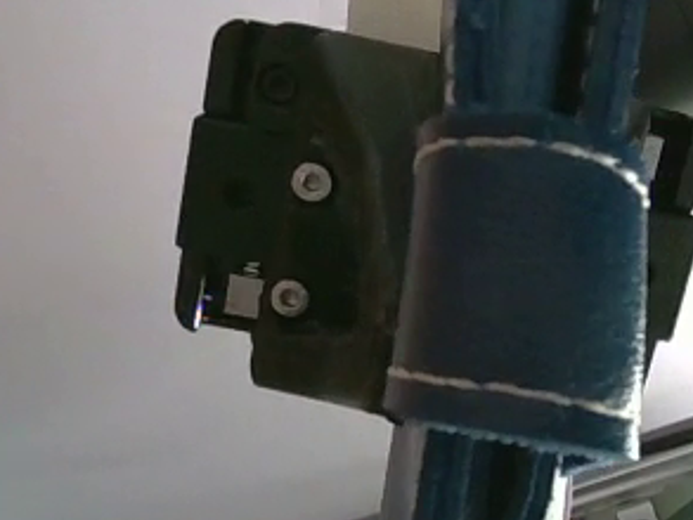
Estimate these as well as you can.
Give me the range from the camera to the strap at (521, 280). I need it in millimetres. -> 73 millimeters
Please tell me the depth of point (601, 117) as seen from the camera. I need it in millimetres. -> 76 millimeters
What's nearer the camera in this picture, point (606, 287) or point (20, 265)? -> point (606, 287)
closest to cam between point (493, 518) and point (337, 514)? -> point (493, 518)
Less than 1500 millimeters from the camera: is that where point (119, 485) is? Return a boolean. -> true
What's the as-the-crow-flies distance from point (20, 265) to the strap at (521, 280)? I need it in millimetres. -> 665 millimeters
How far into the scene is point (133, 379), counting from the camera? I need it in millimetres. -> 742 millimeters
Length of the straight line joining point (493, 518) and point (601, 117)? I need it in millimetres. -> 36 millimeters
